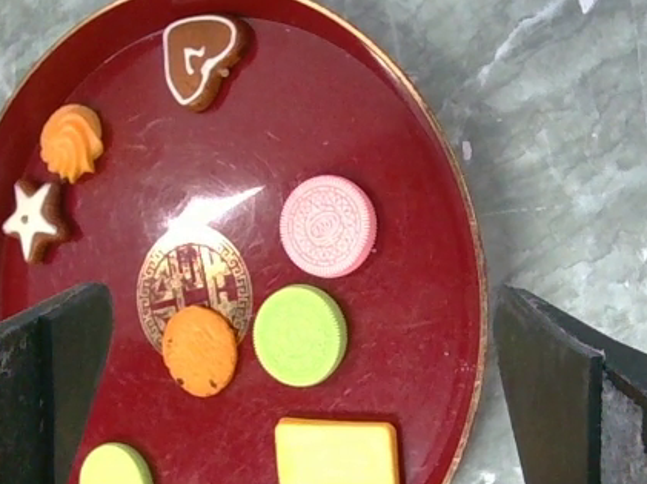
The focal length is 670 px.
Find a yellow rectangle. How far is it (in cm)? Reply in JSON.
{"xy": [335, 455], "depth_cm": 28.5}
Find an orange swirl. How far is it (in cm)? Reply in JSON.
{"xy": [72, 129], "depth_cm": 35.7}
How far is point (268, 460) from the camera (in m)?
0.309
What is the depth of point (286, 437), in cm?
29.5
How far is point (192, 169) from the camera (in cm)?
33.7
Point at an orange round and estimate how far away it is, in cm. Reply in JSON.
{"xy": [199, 340], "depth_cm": 32.0}
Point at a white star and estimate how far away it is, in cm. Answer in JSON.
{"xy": [28, 225], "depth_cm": 37.0}
